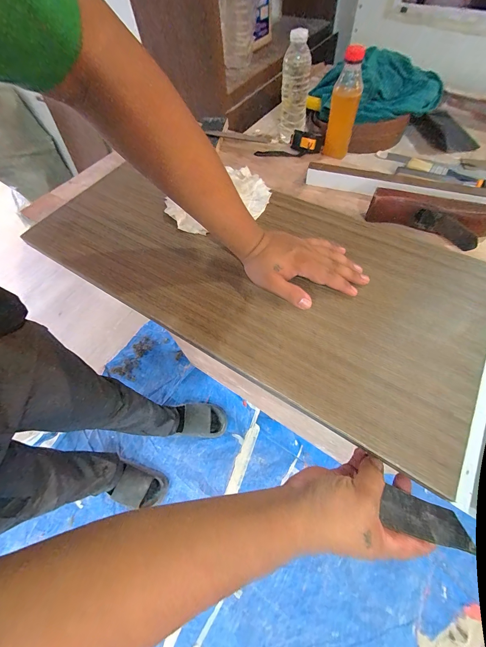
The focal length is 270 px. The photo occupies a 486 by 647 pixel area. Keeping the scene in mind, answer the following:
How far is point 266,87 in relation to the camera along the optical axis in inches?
28.68

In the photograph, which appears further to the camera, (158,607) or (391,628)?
(391,628)

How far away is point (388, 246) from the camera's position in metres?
0.396

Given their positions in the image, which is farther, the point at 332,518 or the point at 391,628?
the point at 391,628

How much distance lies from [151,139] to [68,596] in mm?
359

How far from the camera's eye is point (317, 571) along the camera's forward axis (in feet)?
2.710

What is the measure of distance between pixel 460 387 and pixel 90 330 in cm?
149.4

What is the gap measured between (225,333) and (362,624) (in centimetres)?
101.2

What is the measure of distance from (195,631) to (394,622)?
564 millimetres

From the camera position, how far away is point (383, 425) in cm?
28.5

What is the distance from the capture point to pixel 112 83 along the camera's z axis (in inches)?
8.31

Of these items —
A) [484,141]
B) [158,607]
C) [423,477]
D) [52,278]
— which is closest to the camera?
[158,607]

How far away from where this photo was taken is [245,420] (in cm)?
104.5

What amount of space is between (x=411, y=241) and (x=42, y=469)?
3.070ft

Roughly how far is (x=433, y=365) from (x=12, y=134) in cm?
185.4

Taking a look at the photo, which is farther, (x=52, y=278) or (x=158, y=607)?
(x=52, y=278)

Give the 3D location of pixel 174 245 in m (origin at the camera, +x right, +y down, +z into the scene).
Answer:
(-0.112, -0.131, 0.437)

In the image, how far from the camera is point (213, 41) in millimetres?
610

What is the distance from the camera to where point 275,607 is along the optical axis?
2.674 feet

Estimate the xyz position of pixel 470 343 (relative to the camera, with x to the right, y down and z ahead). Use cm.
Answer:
(27.4, 2.3, 31.3)

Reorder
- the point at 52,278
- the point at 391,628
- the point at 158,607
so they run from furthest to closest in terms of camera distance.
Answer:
the point at 52,278, the point at 391,628, the point at 158,607

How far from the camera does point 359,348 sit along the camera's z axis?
0.326 meters

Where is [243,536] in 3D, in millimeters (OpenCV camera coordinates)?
(1, 173, 226)
